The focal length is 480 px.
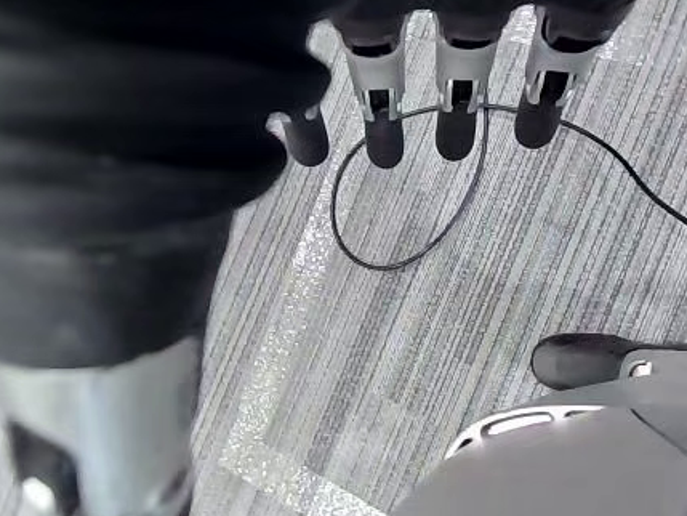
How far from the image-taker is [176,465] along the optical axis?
0.261ft

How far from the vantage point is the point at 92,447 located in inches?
2.78

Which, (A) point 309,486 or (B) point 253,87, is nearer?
(B) point 253,87

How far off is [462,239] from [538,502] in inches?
19.60

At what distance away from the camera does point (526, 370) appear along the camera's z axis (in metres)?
0.566

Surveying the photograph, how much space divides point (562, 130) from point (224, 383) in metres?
0.570

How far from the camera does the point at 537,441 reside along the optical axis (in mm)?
163

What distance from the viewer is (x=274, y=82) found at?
6.1 cm

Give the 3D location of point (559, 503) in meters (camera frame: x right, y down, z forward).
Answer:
(0.059, 0.067, 0.132)

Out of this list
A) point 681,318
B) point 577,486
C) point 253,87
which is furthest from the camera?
point 681,318

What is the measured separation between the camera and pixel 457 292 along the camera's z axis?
1.994 ft

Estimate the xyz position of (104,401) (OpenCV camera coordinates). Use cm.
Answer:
(-3.2, 1.9, 6.8)

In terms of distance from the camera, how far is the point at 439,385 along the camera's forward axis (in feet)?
1.966

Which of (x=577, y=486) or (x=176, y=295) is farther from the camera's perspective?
(x=577, y=486)

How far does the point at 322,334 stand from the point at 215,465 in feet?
0.778

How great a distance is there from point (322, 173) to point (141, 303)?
2.123ft

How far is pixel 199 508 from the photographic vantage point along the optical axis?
0.693 m

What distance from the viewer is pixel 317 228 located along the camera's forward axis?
69.0 cm

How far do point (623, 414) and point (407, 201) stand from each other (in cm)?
49.6

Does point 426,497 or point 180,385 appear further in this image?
point 426,497

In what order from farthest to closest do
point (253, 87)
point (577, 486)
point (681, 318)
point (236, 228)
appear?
point (236, 228)
point (681, 318)
point (577, 486)
point (253, 87)

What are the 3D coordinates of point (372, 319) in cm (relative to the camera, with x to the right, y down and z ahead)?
(3.9, 8.1, 64.2)

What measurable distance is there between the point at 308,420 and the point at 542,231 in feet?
1.274
